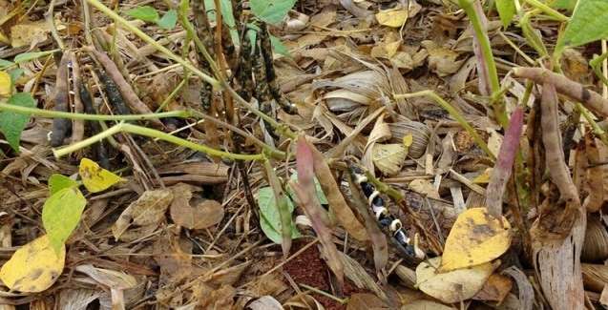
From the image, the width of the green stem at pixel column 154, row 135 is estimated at 0.5 centimeters.
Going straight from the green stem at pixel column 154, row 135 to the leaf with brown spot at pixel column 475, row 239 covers 25.2 centimeters.
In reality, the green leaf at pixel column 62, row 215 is 2.7 centimeters wide.
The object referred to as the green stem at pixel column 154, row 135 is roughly 13.6 centimeters long.
